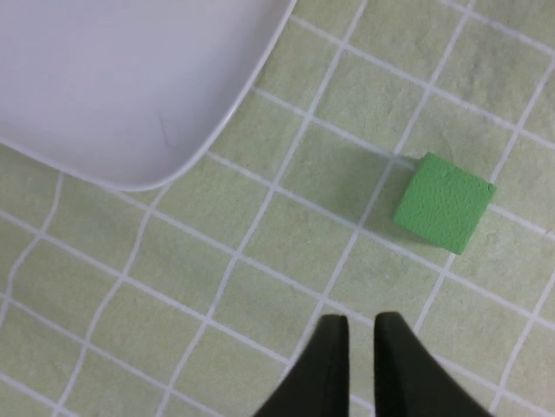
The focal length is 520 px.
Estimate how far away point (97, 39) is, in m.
0.271
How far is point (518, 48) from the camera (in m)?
0.264
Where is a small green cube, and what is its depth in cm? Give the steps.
Pixel: (447, 196)
Endpoints: (425, 239), (461, 169)
Size in the image = √((461 - 425)² + (239 - 169)²) = 79 px
Physical size ≈ 3.5 cm
Distance from the camera = focal length · physical size / size in the image = 520 · 3.5 / 79 = 23.0 cm
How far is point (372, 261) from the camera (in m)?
0.268
